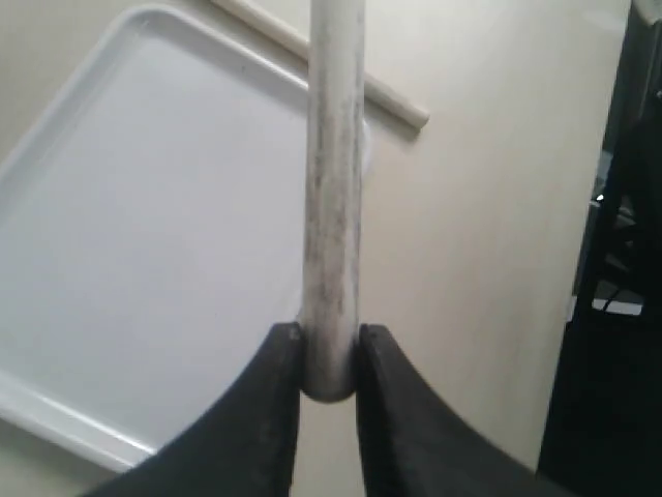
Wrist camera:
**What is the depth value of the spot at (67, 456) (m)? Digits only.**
0.274

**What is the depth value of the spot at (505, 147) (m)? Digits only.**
0.398

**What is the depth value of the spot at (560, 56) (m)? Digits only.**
0.438

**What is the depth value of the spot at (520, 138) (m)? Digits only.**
0.404

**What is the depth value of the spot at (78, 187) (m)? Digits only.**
0.313

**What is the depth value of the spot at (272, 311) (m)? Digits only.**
0.319

